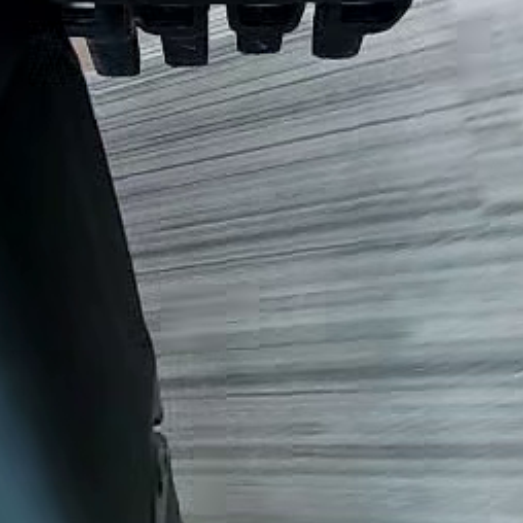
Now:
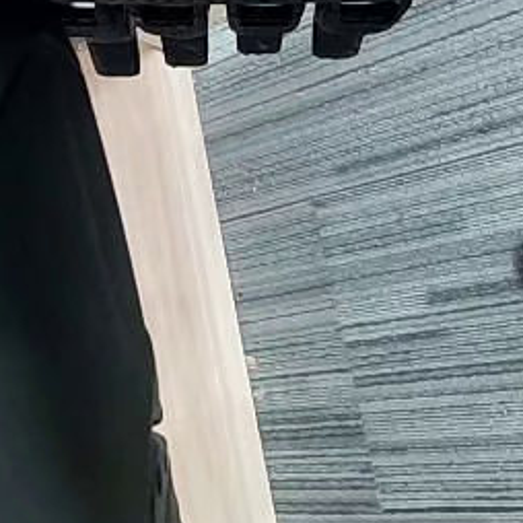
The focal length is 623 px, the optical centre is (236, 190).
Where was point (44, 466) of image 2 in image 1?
on the gripper
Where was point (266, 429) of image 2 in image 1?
hidden
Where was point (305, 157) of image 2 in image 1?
hidden
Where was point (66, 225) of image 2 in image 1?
on the gripper
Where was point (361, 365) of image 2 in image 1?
hidden
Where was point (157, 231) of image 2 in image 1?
out of view
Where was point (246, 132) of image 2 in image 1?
hidden
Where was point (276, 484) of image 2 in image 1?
out of view
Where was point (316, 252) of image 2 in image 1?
hidden
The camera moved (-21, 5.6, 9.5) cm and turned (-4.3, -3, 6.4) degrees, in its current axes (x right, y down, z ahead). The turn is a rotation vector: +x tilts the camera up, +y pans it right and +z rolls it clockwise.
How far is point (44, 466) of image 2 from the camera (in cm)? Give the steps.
Same point in image 1: it moves with the camera, so can't triangulate
Depth: about 6.5 cm
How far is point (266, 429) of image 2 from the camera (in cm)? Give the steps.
Same point in image 1: hidden, so can't triangulate
Depth: about 68.7 cm
